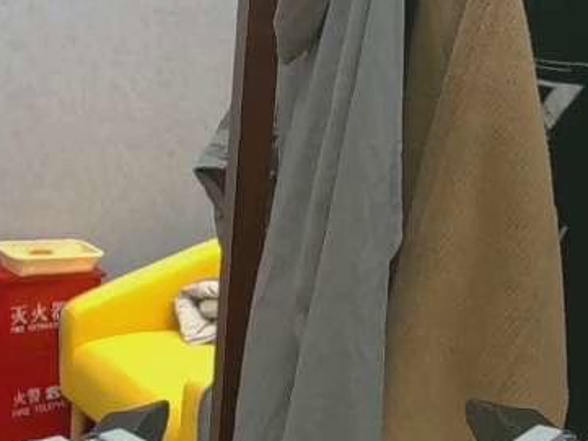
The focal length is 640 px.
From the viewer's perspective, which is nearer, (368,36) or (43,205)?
(368,36)

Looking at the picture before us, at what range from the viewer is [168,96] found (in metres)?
2.271

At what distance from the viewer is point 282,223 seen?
1.905 ft

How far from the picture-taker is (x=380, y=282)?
0.449 m

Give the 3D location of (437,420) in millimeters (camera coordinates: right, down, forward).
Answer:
(109, 152, 479)

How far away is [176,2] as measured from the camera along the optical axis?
2.246 meters

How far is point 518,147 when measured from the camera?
46.6 centimetres

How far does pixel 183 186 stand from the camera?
2.336m

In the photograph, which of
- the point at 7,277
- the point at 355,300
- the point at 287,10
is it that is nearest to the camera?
the point at 355,300

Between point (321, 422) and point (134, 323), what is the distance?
162.7 centimetres

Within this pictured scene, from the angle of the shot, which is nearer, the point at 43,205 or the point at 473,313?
the point at 473,313

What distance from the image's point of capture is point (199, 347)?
1.893 meters

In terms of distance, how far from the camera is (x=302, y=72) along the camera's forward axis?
598 mm

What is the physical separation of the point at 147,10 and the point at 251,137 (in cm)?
166.8

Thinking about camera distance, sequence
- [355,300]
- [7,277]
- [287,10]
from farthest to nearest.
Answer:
1. [7,277]
2. [287,10]
3. [355,300]

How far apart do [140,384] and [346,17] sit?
1362mm

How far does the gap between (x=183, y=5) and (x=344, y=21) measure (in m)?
1.895

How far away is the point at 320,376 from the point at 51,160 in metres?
1.788

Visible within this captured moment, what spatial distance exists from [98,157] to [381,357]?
6.067 feet

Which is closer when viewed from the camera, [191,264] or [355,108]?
[355,108]

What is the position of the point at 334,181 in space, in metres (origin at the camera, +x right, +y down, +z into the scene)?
(0.030, -0.028, 0.470)

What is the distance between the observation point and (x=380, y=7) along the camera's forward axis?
1.489ft

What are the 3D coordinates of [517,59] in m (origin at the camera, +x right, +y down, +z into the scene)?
(0.161, -0.116, 0.473)
